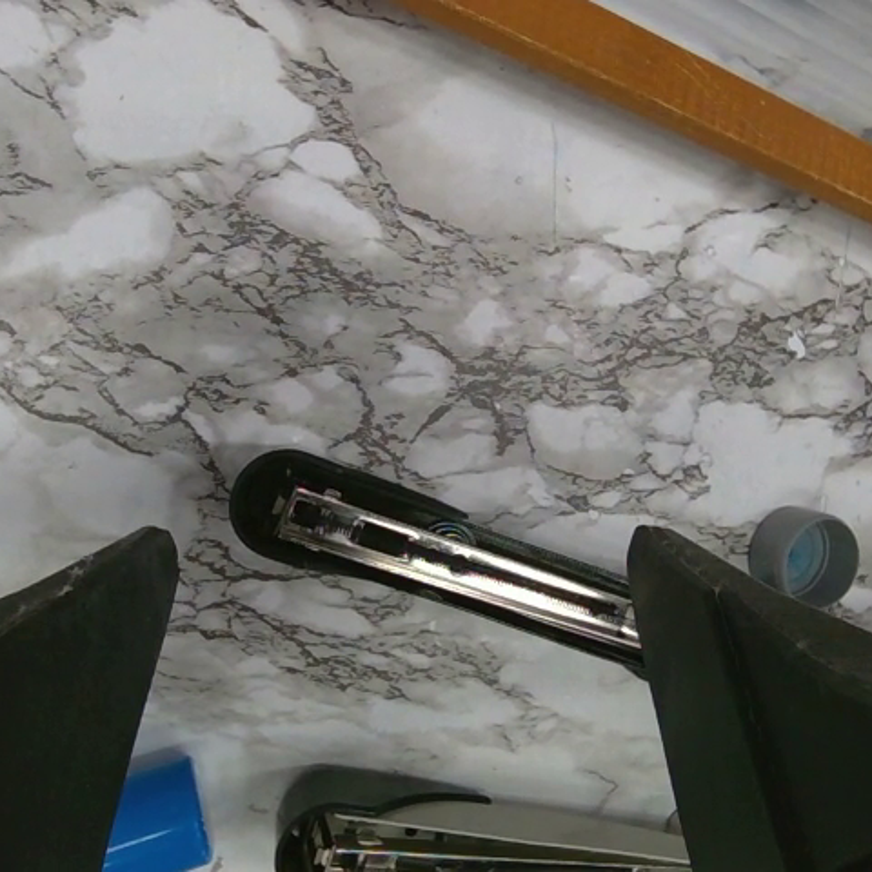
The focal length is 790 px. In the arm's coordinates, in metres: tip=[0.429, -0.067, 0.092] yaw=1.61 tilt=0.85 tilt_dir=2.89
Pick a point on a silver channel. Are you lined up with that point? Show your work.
Silver channel: pixel (598, 616)
Going straight down, the gripper lands at: (350, 507)
Gap right in the image ≈ 0.070 m
Gap up in the image ≈ -0.034 m
Image right, in the arm's axes = (cos(yaw), sin(yaw)) = (cos(1.61), sin(1.61)) = (-0.039, 0.999)
Image up, in the arm's axes = (-sin(yaw), cos(yaw)) = (-0.999, -0.039)
Move = gap right · image right + gap up · image up = 0.070 · (-0.039, 0.999) + (-0.034) · (-0.999, -0.039) = (0.031, 0.071) m
New position = tip + move = (0.429, -0.067) + (0.031, 0.071) = (0.460, 0.004) m
Distance to move = √(0.031² + 0.071²) = 0.077 m
Lined up (within 0.02 m)? 0.077 ≥ 0.02, so no
